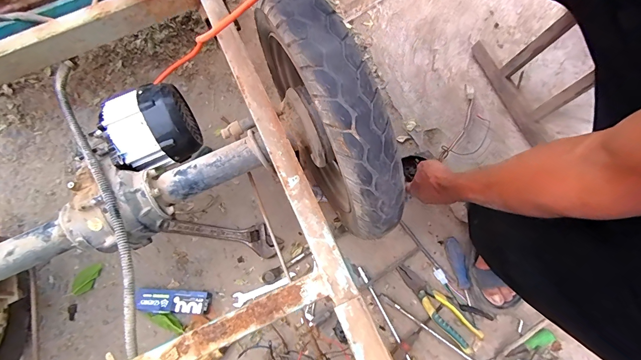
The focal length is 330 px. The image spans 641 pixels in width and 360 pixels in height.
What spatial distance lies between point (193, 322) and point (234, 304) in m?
0.083

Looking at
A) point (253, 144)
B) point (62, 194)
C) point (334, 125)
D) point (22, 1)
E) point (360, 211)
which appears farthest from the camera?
point (62, 194)

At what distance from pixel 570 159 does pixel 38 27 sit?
2.339 feet

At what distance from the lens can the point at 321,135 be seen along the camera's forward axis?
0.505 meters

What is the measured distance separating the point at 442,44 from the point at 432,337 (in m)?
0.648

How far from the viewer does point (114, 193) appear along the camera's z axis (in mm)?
478

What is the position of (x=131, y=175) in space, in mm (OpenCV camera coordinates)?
(-295, -6, 508)

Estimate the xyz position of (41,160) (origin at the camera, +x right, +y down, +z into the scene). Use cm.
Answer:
(-68.4, -4.8, 79.2)

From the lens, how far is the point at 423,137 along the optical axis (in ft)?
2.514

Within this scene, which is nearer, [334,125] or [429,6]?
[334,125]

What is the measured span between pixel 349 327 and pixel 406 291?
376 mm

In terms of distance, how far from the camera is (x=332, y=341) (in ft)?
2.158

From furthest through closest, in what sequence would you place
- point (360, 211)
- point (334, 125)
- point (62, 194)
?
point (62, 194) > point (360, 211) > point (334, 125)

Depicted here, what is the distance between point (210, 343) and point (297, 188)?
19.4 cm

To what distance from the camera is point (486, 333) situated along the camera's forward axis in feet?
2.196

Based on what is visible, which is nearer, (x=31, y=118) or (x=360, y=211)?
(x=360, y=211)

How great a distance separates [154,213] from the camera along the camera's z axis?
51.3cm

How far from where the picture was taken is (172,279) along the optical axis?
71.0 cm

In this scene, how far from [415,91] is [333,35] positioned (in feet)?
1.569

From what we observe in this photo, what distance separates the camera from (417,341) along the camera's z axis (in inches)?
25.71

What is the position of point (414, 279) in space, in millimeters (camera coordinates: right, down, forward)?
(193, 205, 682)

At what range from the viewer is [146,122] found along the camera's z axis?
51.7 cm
